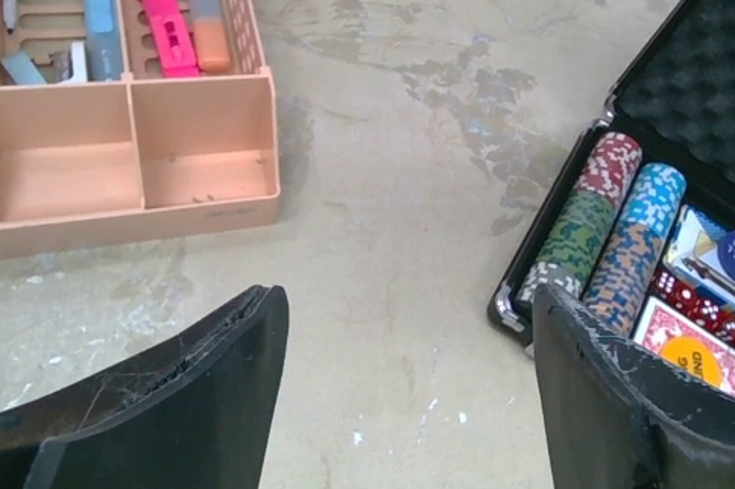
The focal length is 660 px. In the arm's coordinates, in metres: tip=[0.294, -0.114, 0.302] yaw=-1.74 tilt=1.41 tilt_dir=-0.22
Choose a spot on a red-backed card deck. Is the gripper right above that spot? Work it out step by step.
Red-backed card deck: at (671, 337)
Where the gripper would land: (288, 484)
Offset right in the picture ≈ 0.261 m
Offset up in the picture ≈ 0.106 m
Picture right, in the arm's axes = (cos(yaw), sin(yaw)) = (cos(-1.74), sin(-1.74)) = (-0.168, -0.986)
Picture up, in the arm's axes = (-sin(yaw), cos(yaw)) = (0.986, -0.168)
Move = offset right × picture right + offset up × picture up = 0.261 × (-0.168, -0.986) + 0.106 × (0.986, -0.168) = (0.061, -0.275) m
New position = tip + move = (0.294, -0.114) + (0.061, -0.275) = (0.355, -0.389) m
Distance to move = √(0.061² + (-0.275)²) = 0.282 m
Lined up (within 0.02 m)? 0.282 ≥ 0.02, so no
